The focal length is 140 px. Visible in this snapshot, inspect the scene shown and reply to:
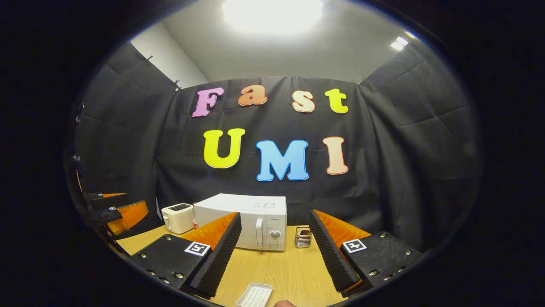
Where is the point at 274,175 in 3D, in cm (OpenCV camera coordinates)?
(0.5, 13.6, 87.6)

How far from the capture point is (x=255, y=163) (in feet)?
2.92

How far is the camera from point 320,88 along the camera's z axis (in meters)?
1.00

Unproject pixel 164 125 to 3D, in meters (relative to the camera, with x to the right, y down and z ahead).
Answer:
(-0.998, -0.314, 0.913)

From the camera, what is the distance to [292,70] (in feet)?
6.37

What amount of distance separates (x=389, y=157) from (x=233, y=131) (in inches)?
44.03

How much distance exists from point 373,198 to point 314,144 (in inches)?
25.27

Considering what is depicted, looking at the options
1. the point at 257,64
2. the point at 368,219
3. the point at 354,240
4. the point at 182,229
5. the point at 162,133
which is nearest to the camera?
the point at 354,240

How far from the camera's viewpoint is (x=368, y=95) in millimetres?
844

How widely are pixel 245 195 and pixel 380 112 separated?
1.17 metres

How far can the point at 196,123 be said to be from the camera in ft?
3.10

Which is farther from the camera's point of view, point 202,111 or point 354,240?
point 202,111

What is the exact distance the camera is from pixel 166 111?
92.0 cm

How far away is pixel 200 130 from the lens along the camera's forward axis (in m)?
0.93

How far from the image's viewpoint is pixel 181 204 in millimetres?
696

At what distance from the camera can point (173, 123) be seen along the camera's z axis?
919 millimetres

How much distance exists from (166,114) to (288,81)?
3.840 ft

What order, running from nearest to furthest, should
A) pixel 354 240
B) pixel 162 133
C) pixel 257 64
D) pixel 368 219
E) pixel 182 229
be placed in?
1. pixel 354 240
2. pixel 182 229
3. pixel 368 219
4. pixel 162 133
5. pixel 257 64

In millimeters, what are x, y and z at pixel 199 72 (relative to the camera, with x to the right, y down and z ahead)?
(-1362, -1741, 1759)

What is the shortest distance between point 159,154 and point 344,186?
4.934 ft

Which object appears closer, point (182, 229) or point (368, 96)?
point (182, 229)

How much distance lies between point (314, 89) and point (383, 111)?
0.60 meters

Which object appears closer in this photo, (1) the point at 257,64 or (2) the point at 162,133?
(2) the point at 162,133
